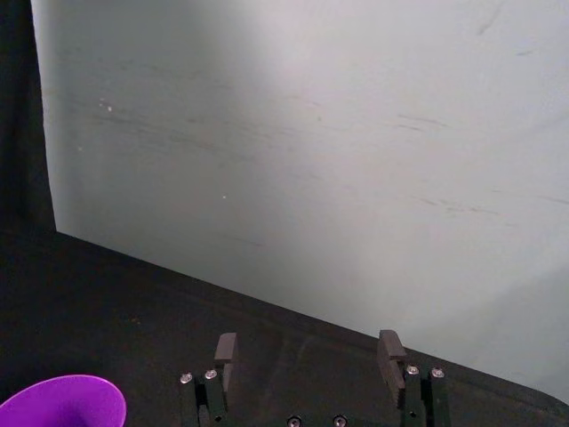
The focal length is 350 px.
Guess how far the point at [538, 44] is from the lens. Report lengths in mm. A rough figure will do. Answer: 555
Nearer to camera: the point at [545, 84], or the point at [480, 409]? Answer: point at [480, 409]
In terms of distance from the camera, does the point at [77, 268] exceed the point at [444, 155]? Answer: Nope
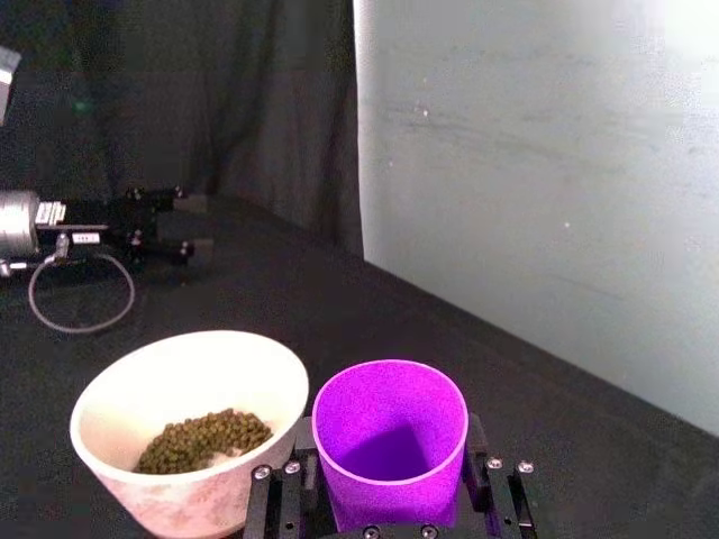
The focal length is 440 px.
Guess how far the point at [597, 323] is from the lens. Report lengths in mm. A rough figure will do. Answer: 692
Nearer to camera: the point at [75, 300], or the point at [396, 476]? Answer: point at [396, 476]
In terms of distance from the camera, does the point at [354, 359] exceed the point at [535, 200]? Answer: Nope
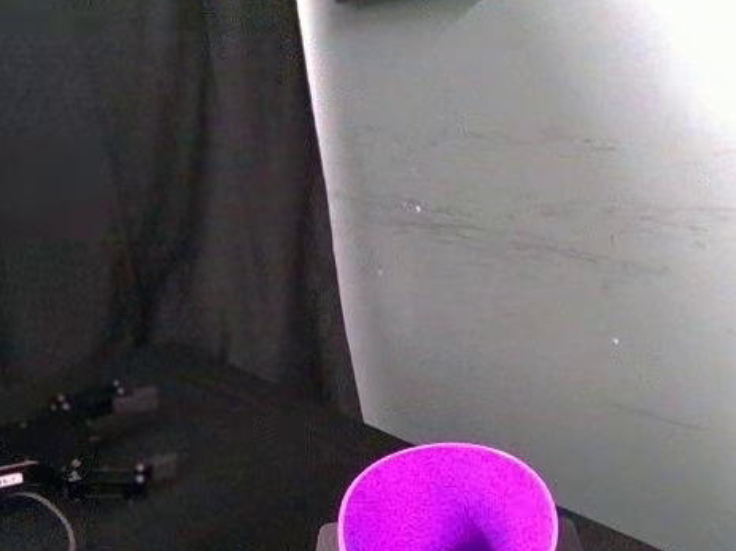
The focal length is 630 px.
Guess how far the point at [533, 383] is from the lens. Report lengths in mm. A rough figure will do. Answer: 857
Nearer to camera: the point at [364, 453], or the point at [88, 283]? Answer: point at [364, 453]
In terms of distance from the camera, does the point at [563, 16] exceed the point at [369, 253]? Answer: Nope
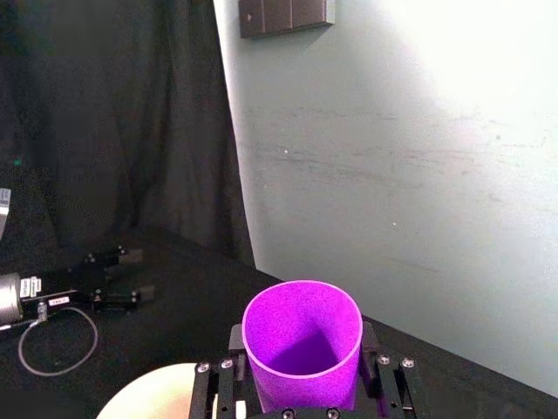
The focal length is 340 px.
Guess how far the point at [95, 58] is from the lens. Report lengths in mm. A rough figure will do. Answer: 780
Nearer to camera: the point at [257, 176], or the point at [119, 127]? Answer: point at [119, 127]
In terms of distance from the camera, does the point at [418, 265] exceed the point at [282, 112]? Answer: Nope
